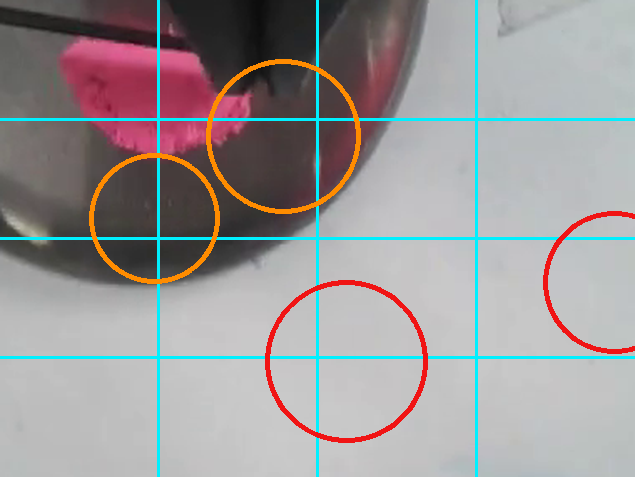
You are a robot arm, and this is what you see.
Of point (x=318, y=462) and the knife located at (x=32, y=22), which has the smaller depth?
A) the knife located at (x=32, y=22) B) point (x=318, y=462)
A
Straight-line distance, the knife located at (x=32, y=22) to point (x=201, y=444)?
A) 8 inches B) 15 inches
A
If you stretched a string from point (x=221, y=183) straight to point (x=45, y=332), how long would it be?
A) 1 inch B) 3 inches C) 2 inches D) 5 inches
D
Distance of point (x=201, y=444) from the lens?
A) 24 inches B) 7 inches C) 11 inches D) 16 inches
D
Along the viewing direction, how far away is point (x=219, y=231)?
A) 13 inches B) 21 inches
A
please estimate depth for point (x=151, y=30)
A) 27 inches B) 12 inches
B
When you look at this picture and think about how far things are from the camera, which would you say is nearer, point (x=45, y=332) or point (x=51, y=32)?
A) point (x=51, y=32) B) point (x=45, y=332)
A
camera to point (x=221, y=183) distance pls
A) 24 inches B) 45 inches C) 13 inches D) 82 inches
C
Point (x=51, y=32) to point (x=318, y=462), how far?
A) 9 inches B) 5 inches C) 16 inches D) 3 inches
A
